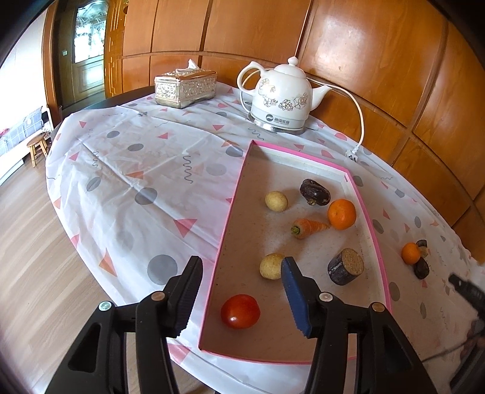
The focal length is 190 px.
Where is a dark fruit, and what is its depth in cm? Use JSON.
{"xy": [314, 192], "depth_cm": 22.6}
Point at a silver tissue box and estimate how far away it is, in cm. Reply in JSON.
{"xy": [185, 87], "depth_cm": 40.5}
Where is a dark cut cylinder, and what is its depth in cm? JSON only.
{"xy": [346, 267], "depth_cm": 15.9}
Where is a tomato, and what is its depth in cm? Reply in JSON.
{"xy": [240, 311], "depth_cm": 12.3}
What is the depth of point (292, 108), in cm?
36.2
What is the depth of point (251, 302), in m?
0.130
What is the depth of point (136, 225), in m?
0.183
